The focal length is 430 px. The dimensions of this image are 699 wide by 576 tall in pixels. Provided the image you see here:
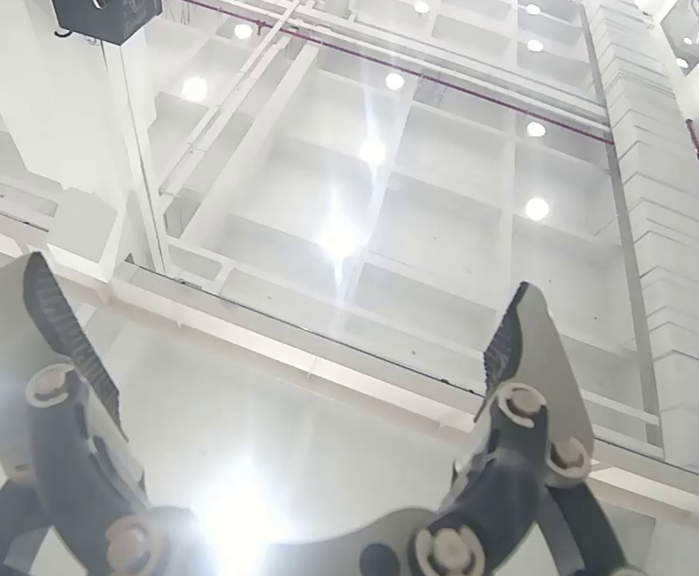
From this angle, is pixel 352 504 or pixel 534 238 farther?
pixel 534 238

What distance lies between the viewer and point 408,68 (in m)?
4.468

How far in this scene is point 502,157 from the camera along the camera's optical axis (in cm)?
427.1

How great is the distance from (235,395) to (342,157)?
2.270m

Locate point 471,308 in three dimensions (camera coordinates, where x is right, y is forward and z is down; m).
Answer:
(0.914, 3.315, 0.150)

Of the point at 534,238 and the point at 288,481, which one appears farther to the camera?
the point at 534,238

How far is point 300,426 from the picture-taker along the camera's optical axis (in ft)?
9.859

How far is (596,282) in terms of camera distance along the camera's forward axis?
3.834 m

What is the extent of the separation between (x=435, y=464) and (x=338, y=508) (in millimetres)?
733

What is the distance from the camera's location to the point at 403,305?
10.698 feet

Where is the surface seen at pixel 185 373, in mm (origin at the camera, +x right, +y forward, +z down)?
(-1191, 3006, 629)

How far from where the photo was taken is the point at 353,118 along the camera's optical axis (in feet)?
13.409

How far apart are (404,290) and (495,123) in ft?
7.708

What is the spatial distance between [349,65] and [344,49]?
194 millimetres

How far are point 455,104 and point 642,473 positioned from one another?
3.647 metres

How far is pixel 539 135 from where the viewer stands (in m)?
4.598

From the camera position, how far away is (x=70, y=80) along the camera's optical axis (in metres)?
1.568

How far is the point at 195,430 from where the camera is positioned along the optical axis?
2847 mm

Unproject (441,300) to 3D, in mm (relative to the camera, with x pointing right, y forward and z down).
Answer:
(694, 3326, 91)

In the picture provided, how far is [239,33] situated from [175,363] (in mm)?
3480
